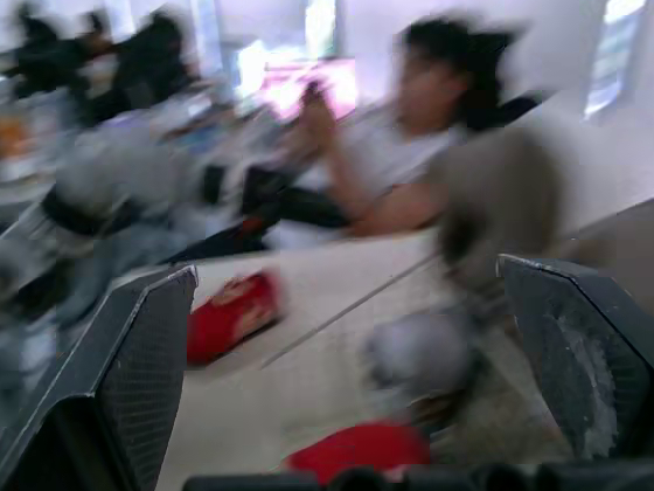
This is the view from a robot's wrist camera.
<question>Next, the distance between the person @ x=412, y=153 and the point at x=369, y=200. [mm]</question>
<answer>174 millimeters</answer>
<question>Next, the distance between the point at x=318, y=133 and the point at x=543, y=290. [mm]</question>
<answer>792 millimeters</answer>
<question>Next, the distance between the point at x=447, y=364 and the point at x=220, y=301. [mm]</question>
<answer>328 millimeters</answer>
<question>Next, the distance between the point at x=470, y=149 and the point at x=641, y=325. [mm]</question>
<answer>222 millimeters</answer>
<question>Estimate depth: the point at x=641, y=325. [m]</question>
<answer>0.067 meters</answer>
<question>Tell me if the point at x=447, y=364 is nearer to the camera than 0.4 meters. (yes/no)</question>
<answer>yes</answer>
